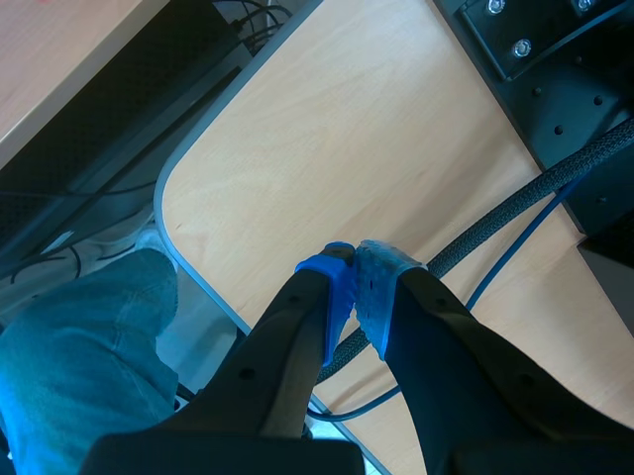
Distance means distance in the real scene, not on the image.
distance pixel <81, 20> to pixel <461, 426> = 30.9 centimeters
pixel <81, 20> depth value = 24.8 centimeters
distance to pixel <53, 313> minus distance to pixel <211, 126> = 33.4 centimeters
